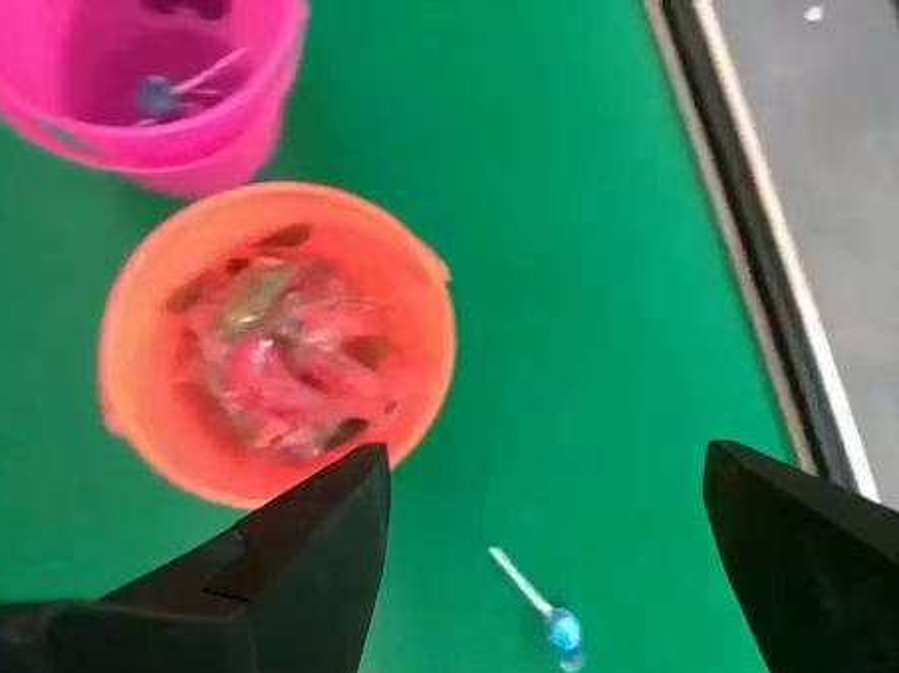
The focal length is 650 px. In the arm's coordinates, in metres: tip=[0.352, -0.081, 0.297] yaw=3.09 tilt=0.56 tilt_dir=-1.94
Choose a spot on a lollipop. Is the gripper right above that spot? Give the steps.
Lollipop: at (556, 634)
Spot straight below the gripper: (418, 469)
Gap right in the image ≈ 0.087 m
Gap up in the image ≈ -0.102 m
Image right, in the arm's axes = (cos(yaw), sin(yaw)) = (cos(3.09), sin(3.09)) = (-0.999, 0.052)
Image up, in the arm's axes = (-sin(yaw), cos(yaw)) = (-0.052, -0.999)
Move = gap right * image right + gap up * image up = 0.087 * (-0.999, 0.052) + (-0.102) * (-0.052, -0.999) = (-0.082, 0.106) m
New position = tip + move = (0.352, -0.081) + (-0.082, 0.106) = (0.270, 0.025) m
Length of the move = sqrt((-0.082)^2 + 0.106^2) = 0.134 m
Lined up (within 0.02 m)? 0.134 >= 0.02, so no
